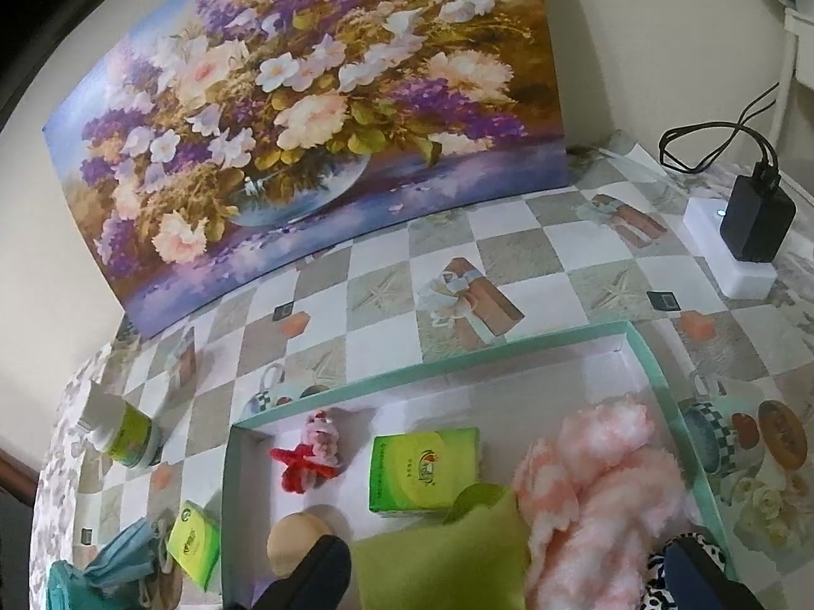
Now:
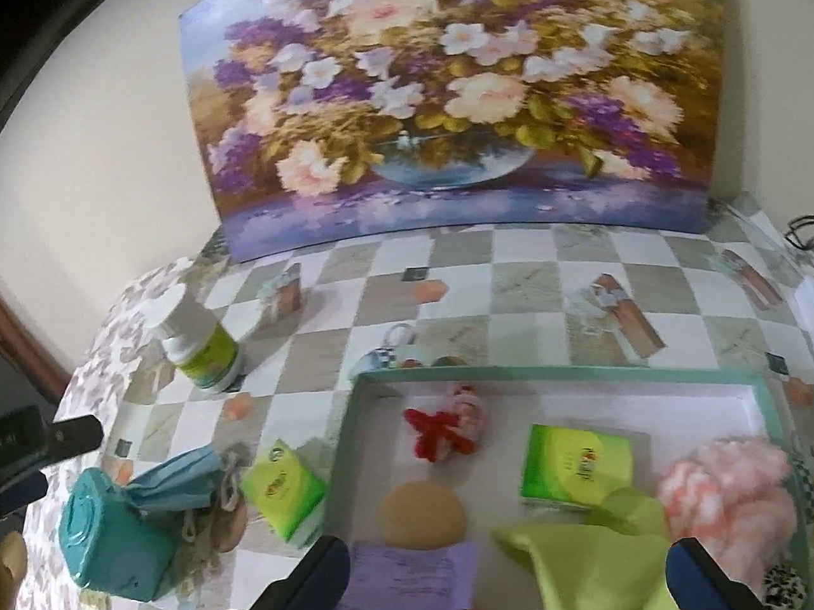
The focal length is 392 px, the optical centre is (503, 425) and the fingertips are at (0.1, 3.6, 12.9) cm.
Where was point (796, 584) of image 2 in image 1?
[709, 554]
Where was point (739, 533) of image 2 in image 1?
[595, 512]
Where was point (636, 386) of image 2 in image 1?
[486, 368]
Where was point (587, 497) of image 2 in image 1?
[431, 501]
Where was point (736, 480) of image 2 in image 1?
[586, 451]
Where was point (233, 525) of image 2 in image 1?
[173, 584]
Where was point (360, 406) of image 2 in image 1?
[241, 454]
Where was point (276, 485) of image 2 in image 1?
[190, 542]
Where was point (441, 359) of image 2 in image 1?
[307, 389]
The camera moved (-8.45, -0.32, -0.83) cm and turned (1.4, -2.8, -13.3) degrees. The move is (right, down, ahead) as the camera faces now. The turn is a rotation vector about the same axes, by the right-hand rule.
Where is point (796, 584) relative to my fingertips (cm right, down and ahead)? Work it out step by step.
Same point in image 1: (709, 554)
Lens distortion: too large to triangulate
Depth by eye ~ 17.2 cm
Right of the camera ~ 17.6 cm
Down from the camera ~ 9.5 cm
From the fingertips = (right, down, depth) - fingertips = (17.6, 9.5, 17.2) - (0.1, 3.6, 12.9) = (17.5, 5.9, 4.3) cm
Between the fingers? no
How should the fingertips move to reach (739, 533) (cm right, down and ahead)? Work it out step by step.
Same point in image 1: (595, 512)
Lens distortion: too large to triangulate
Depth by eye ~ 17.0 cm
Right of the camera ~ 12.2 cm
Down from the camera ~ 5.5 cm
From the fingertips = (right, down, depth) - fingertips = (12.2, 5.5, 17.0) - (0.1, 3.6, 12.9) = (12.1, 1.9, 4.1) cm
Between the fingers? no
